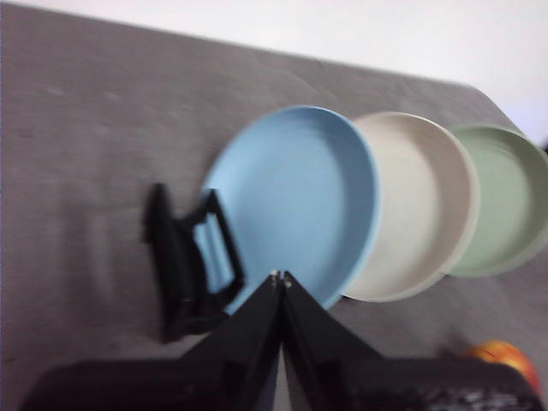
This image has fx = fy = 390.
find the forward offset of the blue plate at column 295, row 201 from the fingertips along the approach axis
about 23.2 cm
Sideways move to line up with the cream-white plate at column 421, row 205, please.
14.5 cm to the right
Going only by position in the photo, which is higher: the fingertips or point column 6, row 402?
the fingertips
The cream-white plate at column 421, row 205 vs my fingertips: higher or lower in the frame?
higher
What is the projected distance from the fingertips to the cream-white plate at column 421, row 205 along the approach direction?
about 26.0 cm
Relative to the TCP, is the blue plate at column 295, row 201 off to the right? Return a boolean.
true
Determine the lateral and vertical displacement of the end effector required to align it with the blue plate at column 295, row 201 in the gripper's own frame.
1.5 cm to the right; 5.4 cm down
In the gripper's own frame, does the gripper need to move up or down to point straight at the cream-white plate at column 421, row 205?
down
